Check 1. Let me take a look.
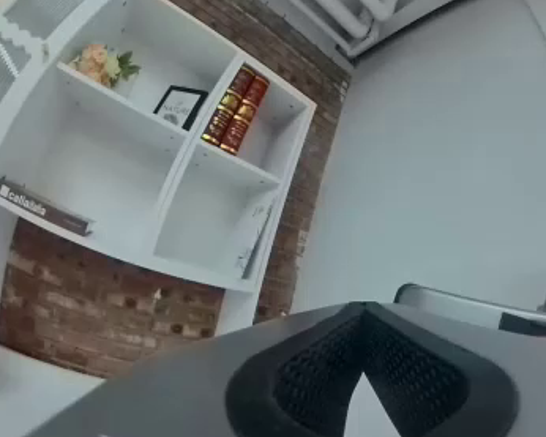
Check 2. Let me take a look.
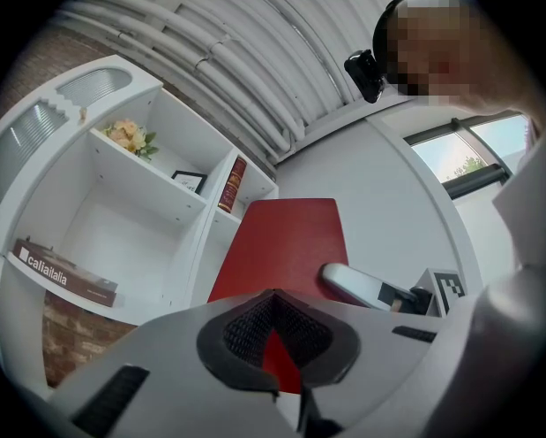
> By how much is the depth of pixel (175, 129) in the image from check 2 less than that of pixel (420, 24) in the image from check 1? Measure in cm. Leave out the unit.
45.2
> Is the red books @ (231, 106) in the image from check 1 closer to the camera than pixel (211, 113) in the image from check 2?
Yes.
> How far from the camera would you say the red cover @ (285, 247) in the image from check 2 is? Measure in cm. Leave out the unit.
17.7
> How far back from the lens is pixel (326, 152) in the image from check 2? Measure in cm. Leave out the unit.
111.6
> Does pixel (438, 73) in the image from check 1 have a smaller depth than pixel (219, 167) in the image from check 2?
No.
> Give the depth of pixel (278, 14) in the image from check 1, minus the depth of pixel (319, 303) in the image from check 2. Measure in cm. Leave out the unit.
100.0
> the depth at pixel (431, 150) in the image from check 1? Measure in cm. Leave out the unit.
66.6
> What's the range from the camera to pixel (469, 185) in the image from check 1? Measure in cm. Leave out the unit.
52.0
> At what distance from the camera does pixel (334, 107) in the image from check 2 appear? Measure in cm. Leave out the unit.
107.8
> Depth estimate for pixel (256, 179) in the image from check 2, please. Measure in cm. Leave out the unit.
65.1
